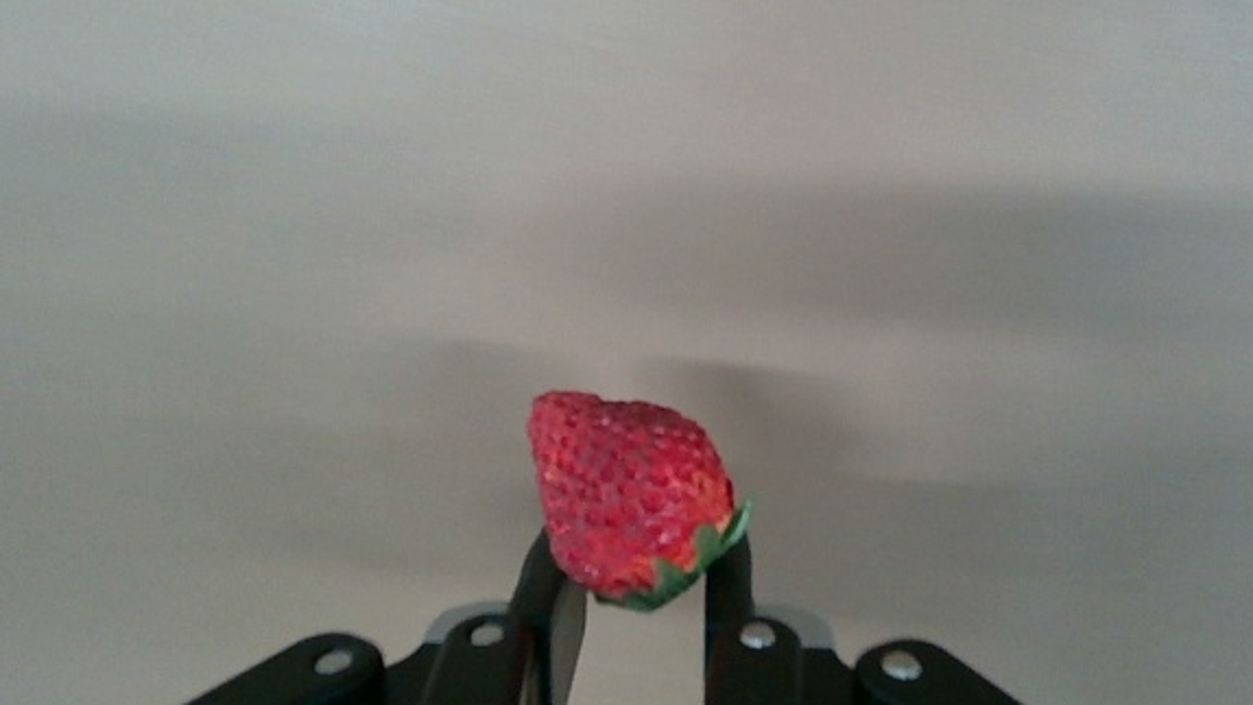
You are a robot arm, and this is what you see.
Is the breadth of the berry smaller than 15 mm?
No.
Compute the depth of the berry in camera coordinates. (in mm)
136
